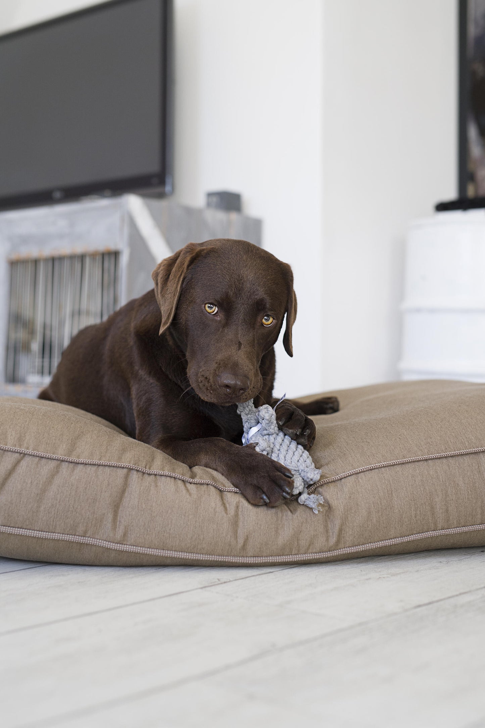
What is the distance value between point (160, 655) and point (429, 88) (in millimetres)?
4004

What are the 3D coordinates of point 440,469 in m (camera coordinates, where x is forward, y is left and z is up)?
(1.60, -0.41, -0.22)

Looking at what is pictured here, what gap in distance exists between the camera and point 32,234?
404cm

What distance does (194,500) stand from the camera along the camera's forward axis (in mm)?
1483

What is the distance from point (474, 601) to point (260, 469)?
18.0 inches

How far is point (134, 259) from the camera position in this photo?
3551mm

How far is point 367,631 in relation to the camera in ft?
3.67

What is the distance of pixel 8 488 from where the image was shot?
145cm

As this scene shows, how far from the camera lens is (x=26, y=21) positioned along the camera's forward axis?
5.06m

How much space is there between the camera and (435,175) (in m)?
4.40

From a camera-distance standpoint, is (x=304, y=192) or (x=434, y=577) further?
(x=304, y=192)

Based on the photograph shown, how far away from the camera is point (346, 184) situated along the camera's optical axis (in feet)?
12.7

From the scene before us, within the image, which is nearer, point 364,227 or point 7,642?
point 7,642

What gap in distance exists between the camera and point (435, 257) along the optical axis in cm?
377

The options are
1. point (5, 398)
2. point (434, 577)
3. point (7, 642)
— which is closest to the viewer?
point (7, 642)

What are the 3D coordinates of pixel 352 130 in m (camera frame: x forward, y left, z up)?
(3.87, -0.55, 1.17)

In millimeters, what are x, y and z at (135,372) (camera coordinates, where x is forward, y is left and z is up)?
(1861, 259, -21)

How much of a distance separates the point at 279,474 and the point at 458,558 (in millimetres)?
435

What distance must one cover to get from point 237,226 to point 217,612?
2.84 m

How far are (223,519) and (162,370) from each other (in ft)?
1.50

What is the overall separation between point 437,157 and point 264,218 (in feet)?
3.90

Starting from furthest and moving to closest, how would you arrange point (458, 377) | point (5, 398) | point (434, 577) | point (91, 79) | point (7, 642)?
1. point (91, 79)
2. point (458, 377)
3. point (5, 398)
4. point (434, 577)
5. point (7, 642)

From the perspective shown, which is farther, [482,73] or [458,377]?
[482,73]
